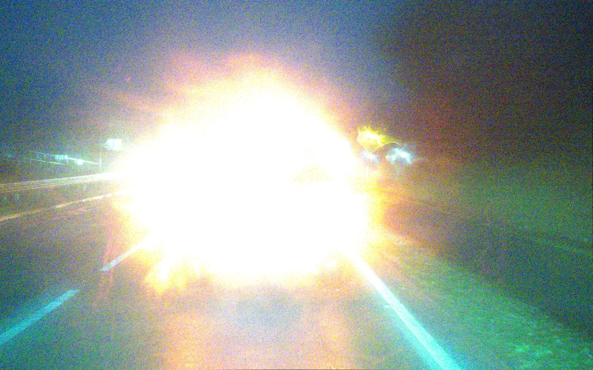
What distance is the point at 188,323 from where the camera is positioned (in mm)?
10261

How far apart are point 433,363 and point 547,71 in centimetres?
2517

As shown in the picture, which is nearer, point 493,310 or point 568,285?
point 493,310

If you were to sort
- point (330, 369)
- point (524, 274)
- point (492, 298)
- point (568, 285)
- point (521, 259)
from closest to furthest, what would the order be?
point (330, 369) < point (492, 298) < point (568, 285) < point (524, 274) < point (521, 259)

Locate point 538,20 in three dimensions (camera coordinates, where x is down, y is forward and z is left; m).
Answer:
(-5.45, 36.07, -8.32)

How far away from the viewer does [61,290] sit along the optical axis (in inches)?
495

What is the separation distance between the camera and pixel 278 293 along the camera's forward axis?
11108 mm

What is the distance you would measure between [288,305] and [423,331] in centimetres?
203

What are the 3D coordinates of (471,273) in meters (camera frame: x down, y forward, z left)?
(1.11, 12.81, -2.14)

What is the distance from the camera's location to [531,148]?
34645mm

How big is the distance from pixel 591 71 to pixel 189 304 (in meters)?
16.5

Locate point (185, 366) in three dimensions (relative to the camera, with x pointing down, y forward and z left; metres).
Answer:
(1.37, 7.88, 0.81)

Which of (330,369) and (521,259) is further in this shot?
(521,259)

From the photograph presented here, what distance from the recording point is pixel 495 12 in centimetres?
4002

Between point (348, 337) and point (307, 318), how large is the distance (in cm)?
158

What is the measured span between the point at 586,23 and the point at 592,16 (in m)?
0.27

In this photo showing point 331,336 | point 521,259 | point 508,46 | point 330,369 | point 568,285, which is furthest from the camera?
point 508,46

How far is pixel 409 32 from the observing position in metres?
53.5

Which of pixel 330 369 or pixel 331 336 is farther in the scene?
pixel 331 336

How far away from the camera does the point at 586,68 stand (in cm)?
2553

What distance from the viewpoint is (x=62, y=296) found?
37.3 feet

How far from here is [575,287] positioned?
40.2 feet

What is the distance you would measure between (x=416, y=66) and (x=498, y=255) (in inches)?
1480
